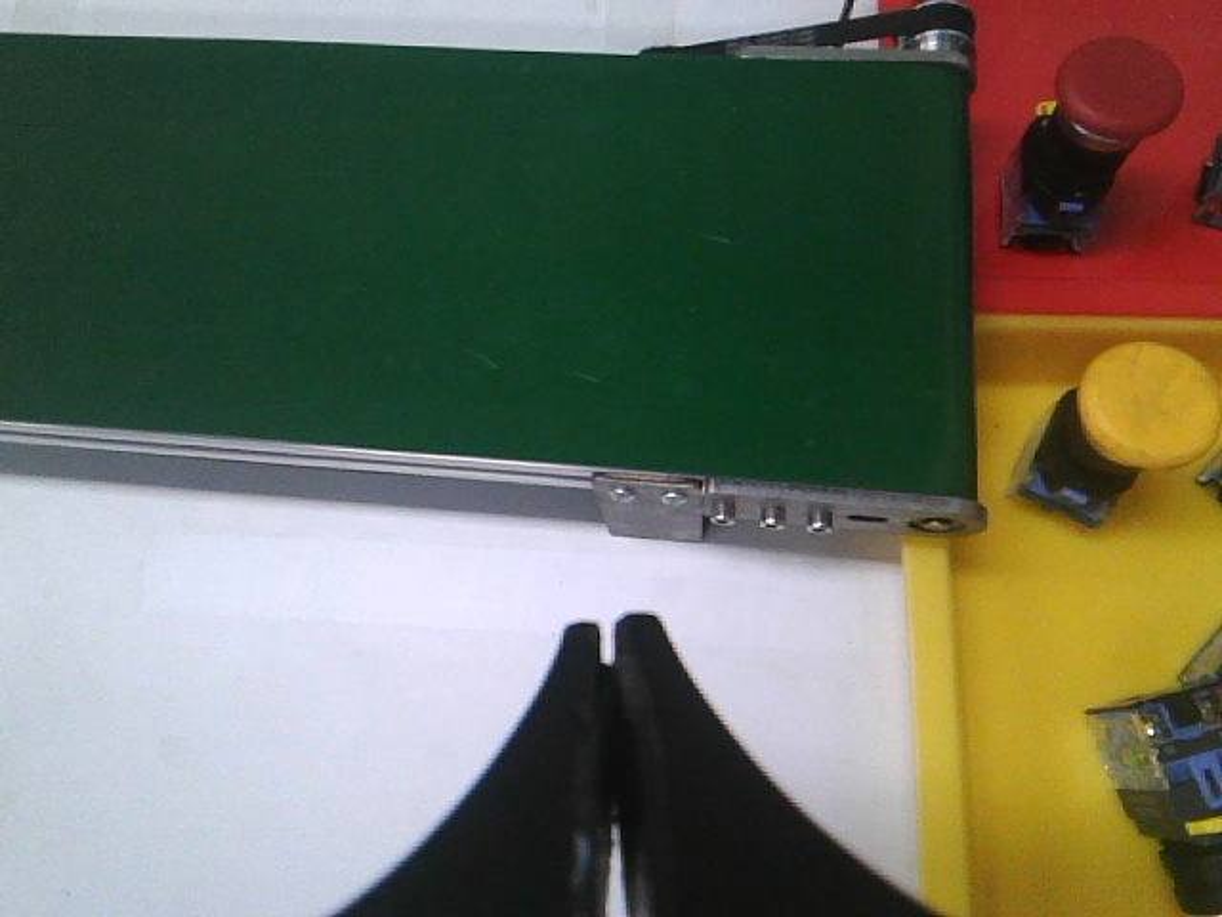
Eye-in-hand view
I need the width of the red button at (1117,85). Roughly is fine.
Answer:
Edge to edge, the red button at (1117,85) spans 37 millimetres.
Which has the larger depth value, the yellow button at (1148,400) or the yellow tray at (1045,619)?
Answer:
Measured from the camera, the farther of the yellow button at (1148,400) and the yellow tray at (1045,619) is the yellow tray.
